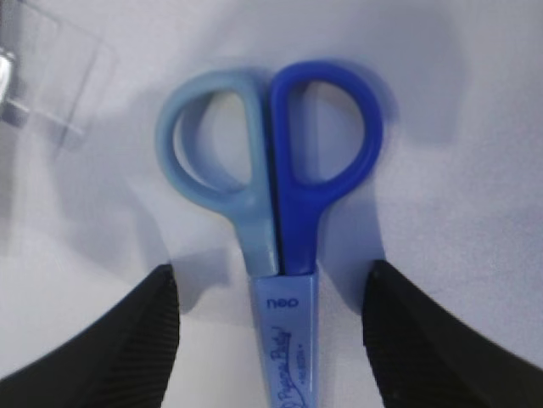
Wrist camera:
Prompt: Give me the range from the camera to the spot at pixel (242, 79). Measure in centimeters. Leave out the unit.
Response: 9.5

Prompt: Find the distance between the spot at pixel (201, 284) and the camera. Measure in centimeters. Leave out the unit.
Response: 12.4

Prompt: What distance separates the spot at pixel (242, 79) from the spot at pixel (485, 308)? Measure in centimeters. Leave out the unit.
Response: 9.5

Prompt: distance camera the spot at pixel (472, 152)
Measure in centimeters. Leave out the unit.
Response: 10.3

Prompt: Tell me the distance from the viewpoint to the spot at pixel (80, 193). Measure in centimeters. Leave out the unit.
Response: 11.3

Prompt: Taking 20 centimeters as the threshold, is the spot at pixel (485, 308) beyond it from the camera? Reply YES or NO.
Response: NO.

